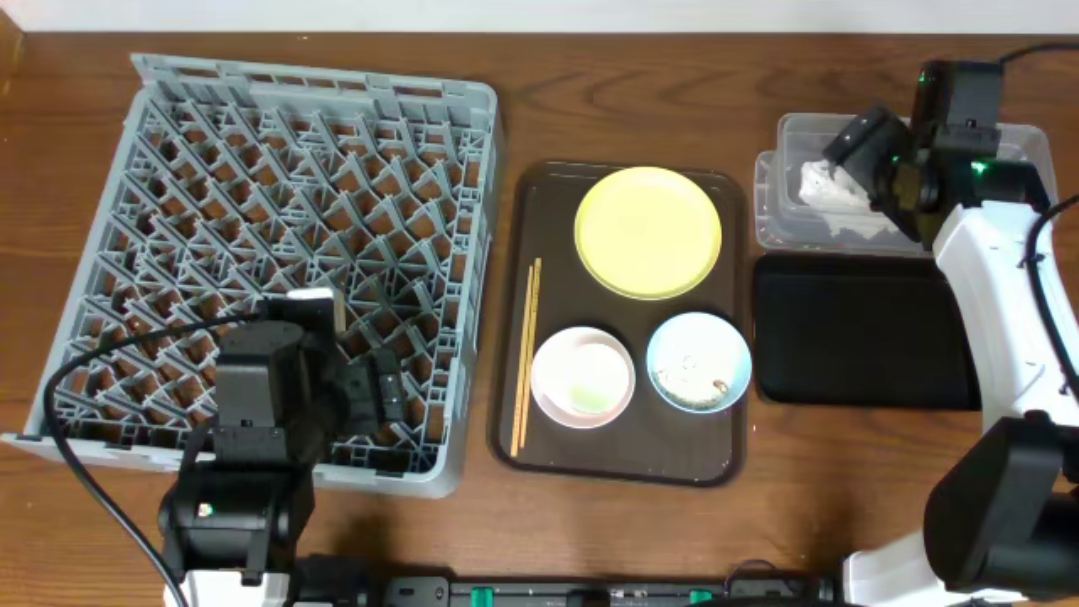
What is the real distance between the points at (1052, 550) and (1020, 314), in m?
0.14
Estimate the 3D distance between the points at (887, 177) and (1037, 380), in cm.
28.5
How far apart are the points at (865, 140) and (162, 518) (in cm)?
66.5
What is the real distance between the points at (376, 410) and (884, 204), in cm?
51.1
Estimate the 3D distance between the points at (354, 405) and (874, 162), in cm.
52.8
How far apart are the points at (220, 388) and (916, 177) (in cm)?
52.1
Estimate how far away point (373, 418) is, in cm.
65.3
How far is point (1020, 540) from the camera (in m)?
0.44
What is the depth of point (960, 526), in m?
0.46
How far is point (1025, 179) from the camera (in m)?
0.55
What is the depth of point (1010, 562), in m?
0.45
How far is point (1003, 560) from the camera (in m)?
0.45
